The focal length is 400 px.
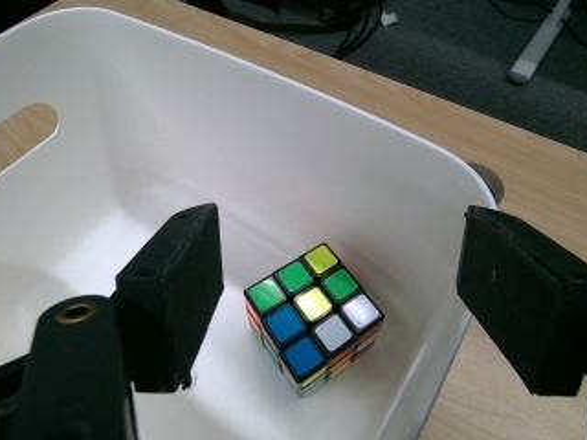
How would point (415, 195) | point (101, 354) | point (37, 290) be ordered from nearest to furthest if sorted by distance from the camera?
point (101, 354) → point (415, 195) → point (37, 290)

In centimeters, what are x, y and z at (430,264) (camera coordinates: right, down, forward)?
(7.0, 2.3, 20.1)

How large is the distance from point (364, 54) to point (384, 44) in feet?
0.299

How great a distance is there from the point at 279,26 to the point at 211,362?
57.37 inches

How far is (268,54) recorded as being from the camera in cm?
43.0

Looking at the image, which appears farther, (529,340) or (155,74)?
(155,74)

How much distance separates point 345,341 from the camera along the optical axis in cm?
19.8

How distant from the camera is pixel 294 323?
0.204 m

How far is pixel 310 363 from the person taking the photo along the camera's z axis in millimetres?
195

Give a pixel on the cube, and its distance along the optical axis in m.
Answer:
[314,318], 0.205 m

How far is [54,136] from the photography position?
0.255 meters

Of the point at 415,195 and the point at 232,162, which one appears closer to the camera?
the point at 415,195

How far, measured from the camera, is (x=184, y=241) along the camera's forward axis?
0.263ft

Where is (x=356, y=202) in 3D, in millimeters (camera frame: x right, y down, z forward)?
(34, -9, 211)

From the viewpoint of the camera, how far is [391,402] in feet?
0.772

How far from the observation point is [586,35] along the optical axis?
1.424 metres

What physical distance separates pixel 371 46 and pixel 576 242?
51.83 inches

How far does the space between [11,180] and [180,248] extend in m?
0.227
